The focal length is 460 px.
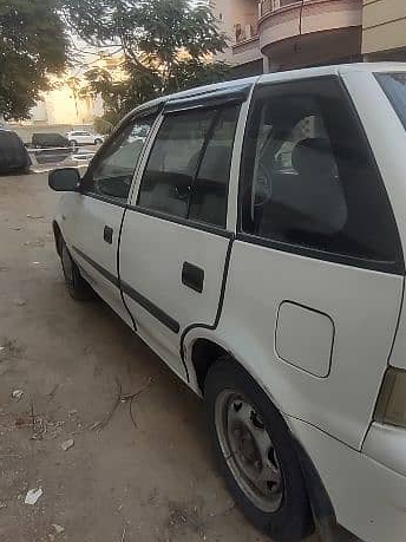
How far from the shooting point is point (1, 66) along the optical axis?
16083 millimetres

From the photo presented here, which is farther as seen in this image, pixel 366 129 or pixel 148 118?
pixel 148 118

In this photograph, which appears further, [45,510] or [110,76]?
[110,76]

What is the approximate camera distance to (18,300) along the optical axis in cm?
456

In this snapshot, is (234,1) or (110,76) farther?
(234,1)

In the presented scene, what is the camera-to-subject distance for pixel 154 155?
249 cm

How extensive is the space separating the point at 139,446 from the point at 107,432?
0.74 ft

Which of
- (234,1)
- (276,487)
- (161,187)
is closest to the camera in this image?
(276,487)

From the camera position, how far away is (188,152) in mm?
2180

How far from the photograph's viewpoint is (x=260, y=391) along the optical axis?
1.65 m

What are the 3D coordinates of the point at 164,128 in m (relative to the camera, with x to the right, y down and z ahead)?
(-0.20, -0.76, 2.44)

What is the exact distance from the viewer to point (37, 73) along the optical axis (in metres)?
16.8

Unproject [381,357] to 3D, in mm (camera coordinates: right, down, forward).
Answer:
(456, 218, 1146)

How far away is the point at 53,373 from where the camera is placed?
3242 millimetres

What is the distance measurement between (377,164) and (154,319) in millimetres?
1504

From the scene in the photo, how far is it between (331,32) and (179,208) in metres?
11.6

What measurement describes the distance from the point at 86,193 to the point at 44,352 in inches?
46.7

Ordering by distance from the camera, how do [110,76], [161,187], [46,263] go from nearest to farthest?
[161,187] → [46,263] → [110,76]

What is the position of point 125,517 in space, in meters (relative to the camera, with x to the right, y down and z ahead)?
(-0.31, 1.03, 2.07)

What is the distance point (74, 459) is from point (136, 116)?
194 centimetres

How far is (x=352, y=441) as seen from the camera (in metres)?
1.27

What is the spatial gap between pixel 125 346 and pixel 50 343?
0.60m

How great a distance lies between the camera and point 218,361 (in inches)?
74.8
